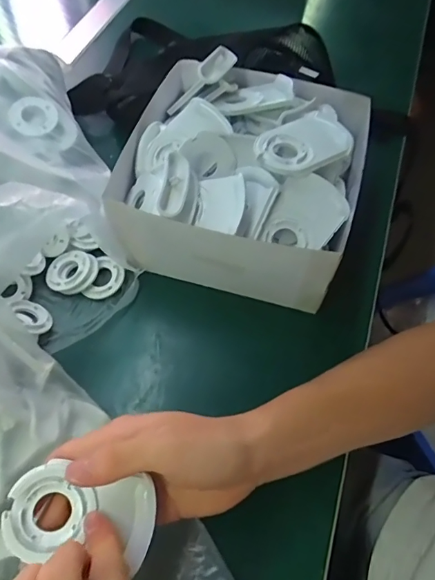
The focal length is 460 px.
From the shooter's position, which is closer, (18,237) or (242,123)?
(18,237)

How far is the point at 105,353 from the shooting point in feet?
1.29

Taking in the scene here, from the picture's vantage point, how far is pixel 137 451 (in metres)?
0.24

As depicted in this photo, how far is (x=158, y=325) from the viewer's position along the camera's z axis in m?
0.41

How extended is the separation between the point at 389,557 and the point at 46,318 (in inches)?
15.62

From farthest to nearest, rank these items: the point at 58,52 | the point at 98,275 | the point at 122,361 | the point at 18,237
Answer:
the point at 58,52 > the point at 98,275 > the point at 122,361 > the point at 18,237

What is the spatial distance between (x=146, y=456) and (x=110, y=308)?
7.56 inches

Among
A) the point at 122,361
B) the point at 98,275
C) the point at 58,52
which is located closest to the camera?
the point at 122,361

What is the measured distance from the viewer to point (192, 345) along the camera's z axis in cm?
41.5

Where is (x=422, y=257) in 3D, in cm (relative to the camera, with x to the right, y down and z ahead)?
(75.0, -11.7, 166.2)

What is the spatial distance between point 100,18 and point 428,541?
1192 millimetres

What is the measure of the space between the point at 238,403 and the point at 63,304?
18.3 centimetres

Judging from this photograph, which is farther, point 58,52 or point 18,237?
point 58,52

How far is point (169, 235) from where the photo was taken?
1.227ft

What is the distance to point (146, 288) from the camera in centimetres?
43.4

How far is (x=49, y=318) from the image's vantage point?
1.341ft

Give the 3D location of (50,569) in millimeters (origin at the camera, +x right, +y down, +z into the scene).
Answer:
(-77, 129, 211)

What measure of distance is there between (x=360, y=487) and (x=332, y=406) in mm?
253

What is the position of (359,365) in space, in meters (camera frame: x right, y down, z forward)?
(0.104, 0.056, 0.335)

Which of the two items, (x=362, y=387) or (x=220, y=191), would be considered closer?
(x=362, y=387)

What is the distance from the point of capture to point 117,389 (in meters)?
0.38

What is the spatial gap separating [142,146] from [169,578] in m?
0.35

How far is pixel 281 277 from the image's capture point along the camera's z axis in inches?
15.13
